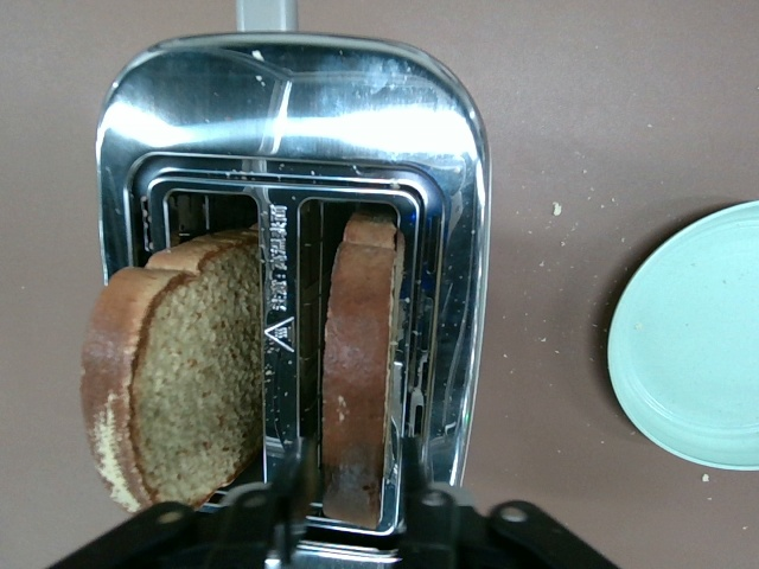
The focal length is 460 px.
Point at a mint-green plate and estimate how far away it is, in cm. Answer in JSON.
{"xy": [683, 337], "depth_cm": 33.8}
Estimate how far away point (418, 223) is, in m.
0.16
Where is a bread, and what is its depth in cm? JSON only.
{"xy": [359, 340], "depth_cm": 13.3}
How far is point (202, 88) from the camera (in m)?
0.16
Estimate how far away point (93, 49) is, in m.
0.34
